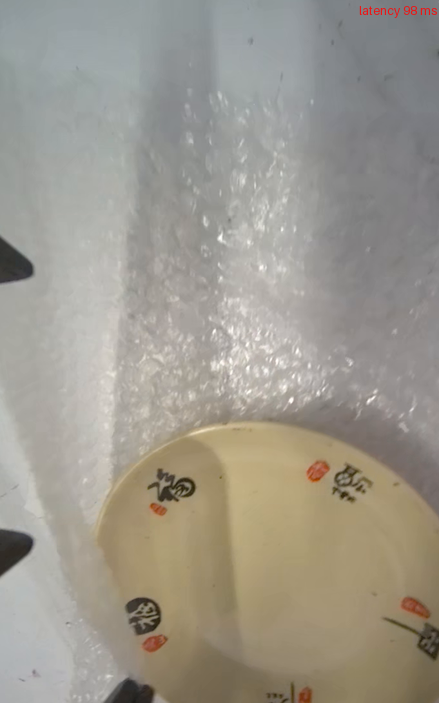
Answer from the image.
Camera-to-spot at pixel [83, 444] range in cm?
Approx. 21.2 centimetres
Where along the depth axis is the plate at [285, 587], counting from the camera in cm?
Approx. 18.4 centimetres
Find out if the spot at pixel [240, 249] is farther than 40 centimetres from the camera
Nope
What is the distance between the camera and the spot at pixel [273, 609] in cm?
Approx. 18.6 centimetres
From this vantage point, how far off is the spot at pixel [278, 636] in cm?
Approx. 18.6 centimetres
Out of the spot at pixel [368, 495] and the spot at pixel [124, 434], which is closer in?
The spot at pixel [368, 495]
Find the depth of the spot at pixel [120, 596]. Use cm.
Approx. 20.6 centimetres
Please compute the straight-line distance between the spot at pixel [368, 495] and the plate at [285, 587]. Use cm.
Approx. 5.8 centimetres
